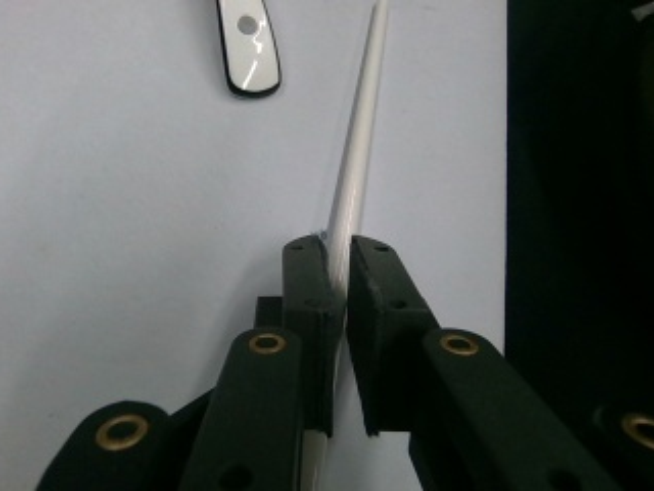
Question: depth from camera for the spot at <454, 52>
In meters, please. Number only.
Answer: 0.17

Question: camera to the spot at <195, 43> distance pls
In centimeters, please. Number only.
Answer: 15

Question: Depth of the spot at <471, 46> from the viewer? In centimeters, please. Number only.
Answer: 17

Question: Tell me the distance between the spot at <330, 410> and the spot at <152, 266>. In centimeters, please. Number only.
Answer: 6

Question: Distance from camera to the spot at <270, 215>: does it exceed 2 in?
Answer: yes

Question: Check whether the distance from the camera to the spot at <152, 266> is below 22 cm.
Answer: yes

